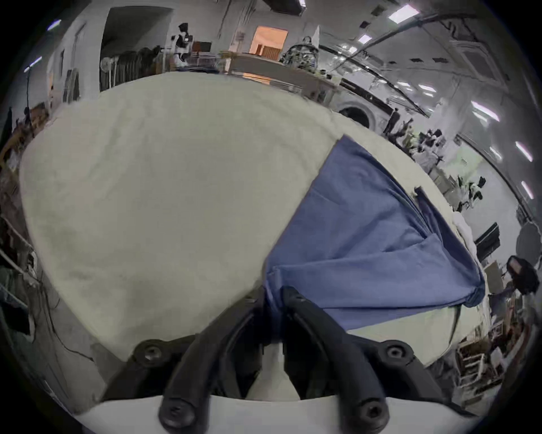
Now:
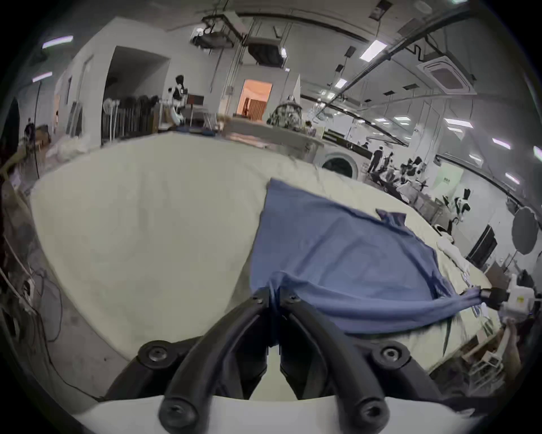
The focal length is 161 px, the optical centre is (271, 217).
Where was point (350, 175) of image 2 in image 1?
[367, 125]
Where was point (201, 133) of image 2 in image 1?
[203, 70]
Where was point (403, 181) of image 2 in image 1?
[420, 150]
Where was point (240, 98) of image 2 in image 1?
[251, 44]
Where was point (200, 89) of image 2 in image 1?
[207, 36]
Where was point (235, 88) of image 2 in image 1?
[246, 34]
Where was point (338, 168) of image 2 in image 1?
[354, 118]
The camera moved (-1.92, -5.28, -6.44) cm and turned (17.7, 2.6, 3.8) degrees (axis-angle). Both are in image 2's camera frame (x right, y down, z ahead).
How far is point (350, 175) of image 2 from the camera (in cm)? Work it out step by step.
Match in image 1: (367, 125)
Lens distortion: too large to triangulate
Estimated depth ~ 156.9 cm
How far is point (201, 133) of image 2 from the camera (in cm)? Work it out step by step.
Match in image 1: (203, 70)
Lens distortion: too large to triangulate
Estimated depth ~ 86.8 cm
